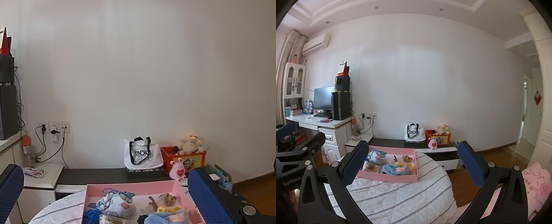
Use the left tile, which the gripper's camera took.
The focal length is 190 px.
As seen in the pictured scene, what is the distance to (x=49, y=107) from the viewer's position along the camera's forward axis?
1.50 metres

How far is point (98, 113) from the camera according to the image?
1.56 metres

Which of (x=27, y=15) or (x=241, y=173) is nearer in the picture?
(x=27, y=15)

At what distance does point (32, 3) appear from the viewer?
1389mm

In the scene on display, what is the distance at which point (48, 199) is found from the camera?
1.21 m

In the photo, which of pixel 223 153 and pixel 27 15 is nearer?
pixel 27 15

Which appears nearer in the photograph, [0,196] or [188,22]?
[0,196]

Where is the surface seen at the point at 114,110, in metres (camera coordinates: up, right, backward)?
(0.013, -0.183, -1.568)

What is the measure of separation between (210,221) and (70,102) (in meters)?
1.55

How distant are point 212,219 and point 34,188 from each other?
1.40 meters

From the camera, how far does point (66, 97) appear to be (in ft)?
4.96

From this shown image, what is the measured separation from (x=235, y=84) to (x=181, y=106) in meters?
0.57

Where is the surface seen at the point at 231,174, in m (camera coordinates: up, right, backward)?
(-0.607, 0.950, -1.773)

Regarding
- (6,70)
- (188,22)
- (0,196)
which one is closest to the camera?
(0,196)

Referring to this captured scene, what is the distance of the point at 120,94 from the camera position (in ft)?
5.11

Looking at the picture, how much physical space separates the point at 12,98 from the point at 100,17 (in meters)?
0.95

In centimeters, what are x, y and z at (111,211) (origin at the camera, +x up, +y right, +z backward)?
(-27.0, -6.4, -49.7)

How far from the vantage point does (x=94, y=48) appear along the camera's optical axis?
4.908 ft

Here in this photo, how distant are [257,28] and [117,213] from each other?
6.696 ft

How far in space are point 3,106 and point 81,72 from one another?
653mm

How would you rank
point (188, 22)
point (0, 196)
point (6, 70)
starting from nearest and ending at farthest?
point (0, 196)
point (6, 70)
point (188, 22)

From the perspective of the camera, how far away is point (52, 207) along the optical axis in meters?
0.53

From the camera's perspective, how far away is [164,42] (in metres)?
1.55
